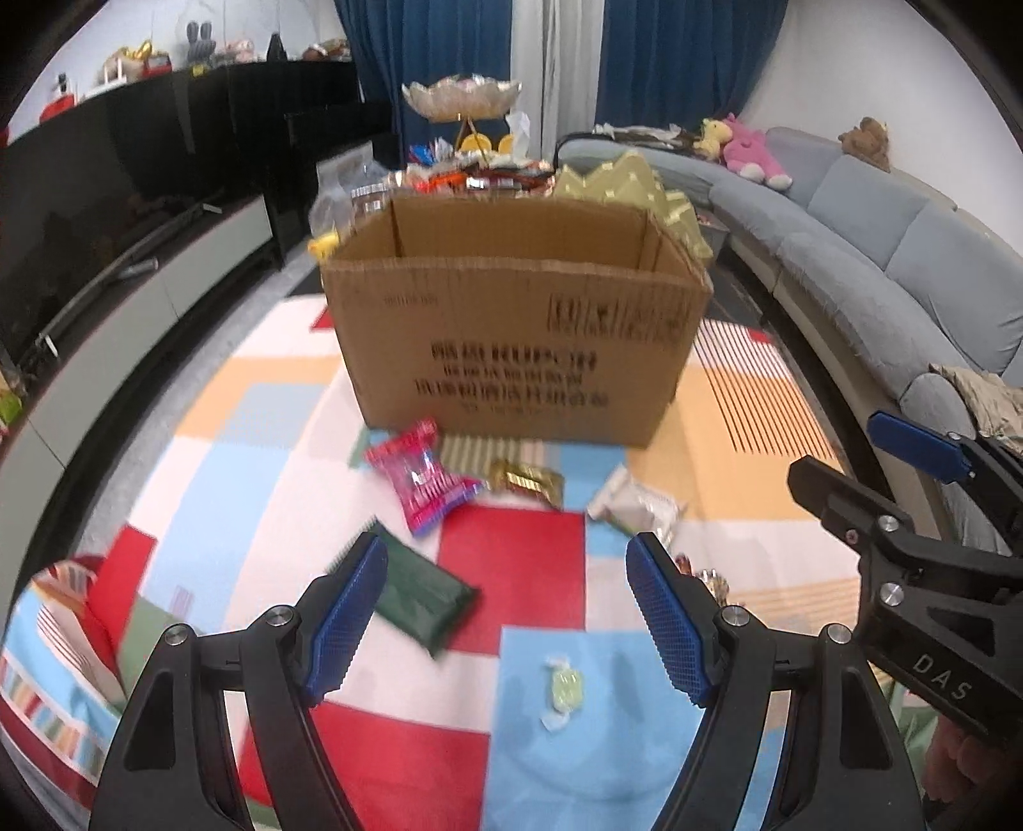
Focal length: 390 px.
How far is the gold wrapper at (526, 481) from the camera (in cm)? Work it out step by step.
True size ≈ 5.6 cm
Opposite edges: (488, 471), (563, 492)
Size in the image = √((563 − 488)² + (492 − 471)²) = 78 px
Distance = focal length × true size / size in the image = 390 × 5.6 / 78 = 28.0 cm
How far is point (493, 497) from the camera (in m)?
0.279
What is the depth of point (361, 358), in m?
0.253
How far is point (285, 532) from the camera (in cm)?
25.2
